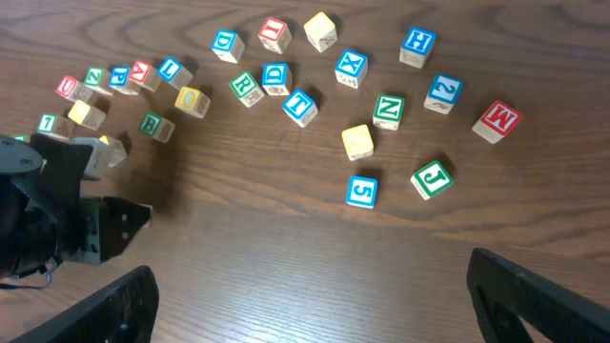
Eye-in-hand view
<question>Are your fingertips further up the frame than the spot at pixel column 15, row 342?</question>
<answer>Yes</answer>
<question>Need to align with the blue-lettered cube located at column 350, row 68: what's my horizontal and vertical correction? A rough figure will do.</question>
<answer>Right: 0.06 meters, then up: 0.03 meters</answer>
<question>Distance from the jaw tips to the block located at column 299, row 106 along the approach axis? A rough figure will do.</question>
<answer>About 0.30 meters</answer>
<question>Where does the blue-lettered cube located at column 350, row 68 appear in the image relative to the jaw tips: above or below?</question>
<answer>Above</answer>
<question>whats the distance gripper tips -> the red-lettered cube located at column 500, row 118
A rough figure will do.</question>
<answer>About 0.32 meters</answer>
